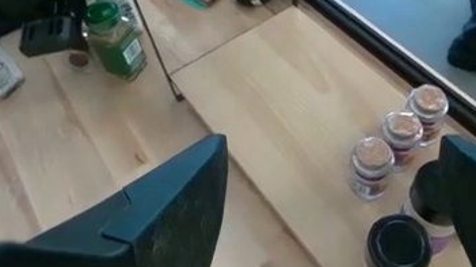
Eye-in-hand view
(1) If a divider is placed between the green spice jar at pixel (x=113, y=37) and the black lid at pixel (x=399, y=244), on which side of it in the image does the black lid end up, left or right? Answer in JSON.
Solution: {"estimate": "right"}
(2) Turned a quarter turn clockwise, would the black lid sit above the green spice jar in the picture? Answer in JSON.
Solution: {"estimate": "no"}
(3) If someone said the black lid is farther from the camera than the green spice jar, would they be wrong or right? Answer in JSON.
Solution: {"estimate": "wrong"}
